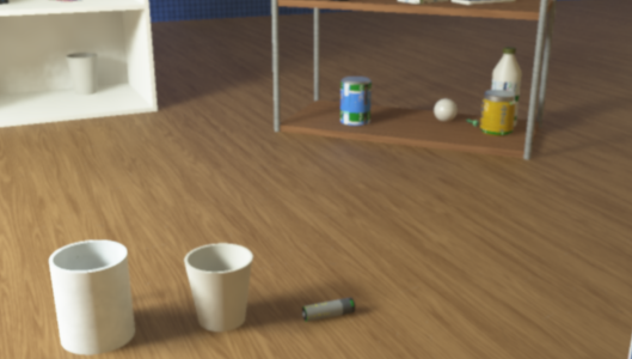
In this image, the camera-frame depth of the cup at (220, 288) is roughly 0.942 meters.
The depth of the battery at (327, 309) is 0.995 meters.
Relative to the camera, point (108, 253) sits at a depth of 0.972 meters.
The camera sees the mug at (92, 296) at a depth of 0.898 meters.
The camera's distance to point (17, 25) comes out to 2.124 meters.
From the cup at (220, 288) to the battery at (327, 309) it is 0.151 meters.
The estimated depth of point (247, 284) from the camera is 0.972 meters.
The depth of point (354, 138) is 1.790 meters.
